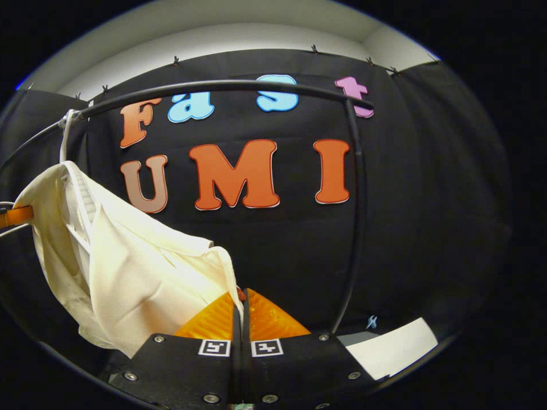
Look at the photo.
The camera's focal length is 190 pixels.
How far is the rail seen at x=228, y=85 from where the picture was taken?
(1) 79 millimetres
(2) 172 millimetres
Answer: 2
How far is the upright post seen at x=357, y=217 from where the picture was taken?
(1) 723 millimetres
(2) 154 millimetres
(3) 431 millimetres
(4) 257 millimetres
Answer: 4
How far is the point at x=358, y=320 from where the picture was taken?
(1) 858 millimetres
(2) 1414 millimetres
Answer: 1
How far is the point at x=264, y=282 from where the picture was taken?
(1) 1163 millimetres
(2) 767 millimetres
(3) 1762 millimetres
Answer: 2
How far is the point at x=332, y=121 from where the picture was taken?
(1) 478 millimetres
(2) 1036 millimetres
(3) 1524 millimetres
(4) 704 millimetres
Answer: 4
